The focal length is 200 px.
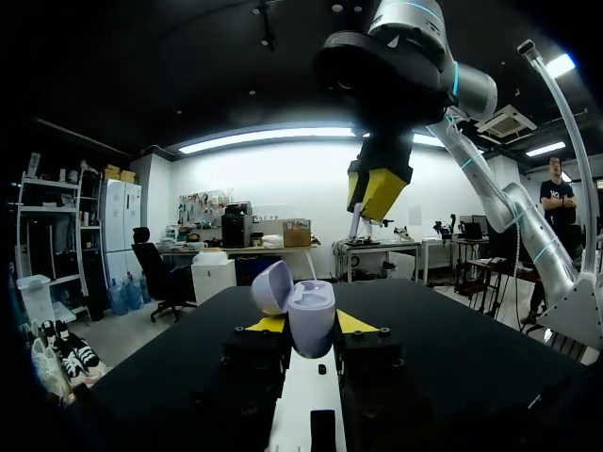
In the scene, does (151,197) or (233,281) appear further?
(151,197)

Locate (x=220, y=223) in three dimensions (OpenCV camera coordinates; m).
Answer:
(-1.592, -0.227, 3.056)

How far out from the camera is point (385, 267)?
2966mm

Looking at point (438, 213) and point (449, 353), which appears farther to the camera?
point (438, 213)

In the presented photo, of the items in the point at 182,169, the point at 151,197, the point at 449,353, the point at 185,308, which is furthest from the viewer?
the point at 182,169

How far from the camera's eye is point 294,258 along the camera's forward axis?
3056 millimetres

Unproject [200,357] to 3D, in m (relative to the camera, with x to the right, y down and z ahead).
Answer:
(-0.190, 0.199, 0.244)

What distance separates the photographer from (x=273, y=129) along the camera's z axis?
8.614 feet

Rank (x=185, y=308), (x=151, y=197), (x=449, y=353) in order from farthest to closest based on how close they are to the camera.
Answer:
(x=151, y=197), (x=185, y=308), (x=449, y=353)

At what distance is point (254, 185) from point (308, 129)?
1245 millimetres

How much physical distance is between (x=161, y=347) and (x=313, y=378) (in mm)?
282

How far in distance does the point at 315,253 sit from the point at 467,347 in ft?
9.49

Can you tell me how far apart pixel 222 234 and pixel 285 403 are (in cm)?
277.5

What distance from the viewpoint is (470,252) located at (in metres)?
2.65

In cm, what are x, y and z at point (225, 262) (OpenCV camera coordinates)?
(-103.6, 29.0, 212.6)

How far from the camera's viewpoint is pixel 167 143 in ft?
8.59

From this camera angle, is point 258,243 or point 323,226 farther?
point 323,226

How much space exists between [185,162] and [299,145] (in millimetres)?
2285

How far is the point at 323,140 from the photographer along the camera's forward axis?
313.1cm

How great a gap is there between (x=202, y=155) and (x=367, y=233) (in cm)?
328.4

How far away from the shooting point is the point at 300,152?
10.249ft

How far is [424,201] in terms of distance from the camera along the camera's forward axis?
309.7 centimetres

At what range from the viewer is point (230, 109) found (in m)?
2.64
